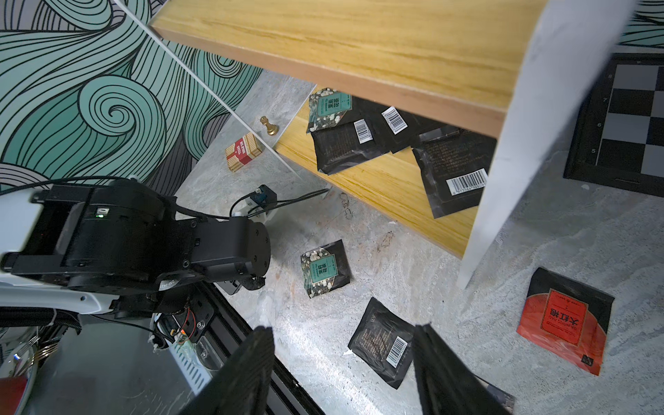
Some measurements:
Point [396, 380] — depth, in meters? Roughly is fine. 0.32
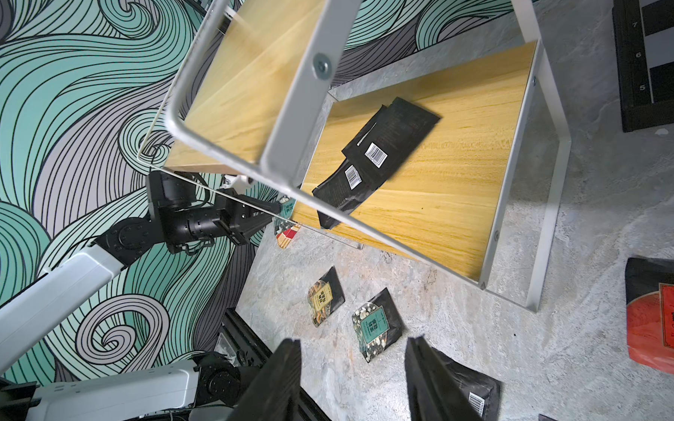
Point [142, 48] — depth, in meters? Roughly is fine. 0.64
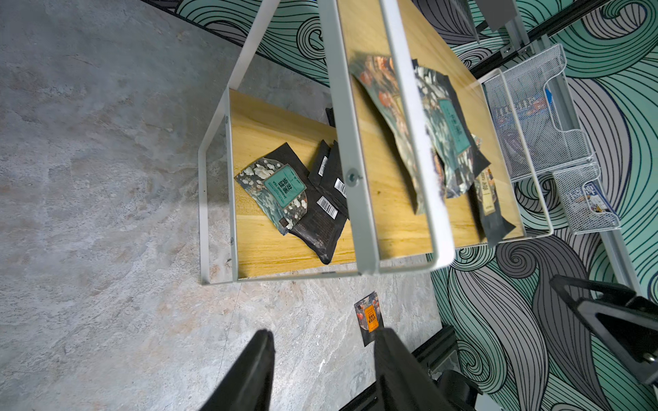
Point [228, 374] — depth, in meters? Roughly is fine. 0.07
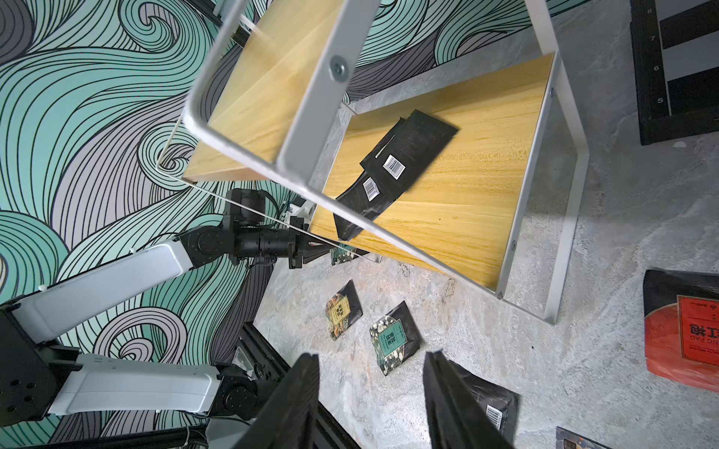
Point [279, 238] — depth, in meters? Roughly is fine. 0.51
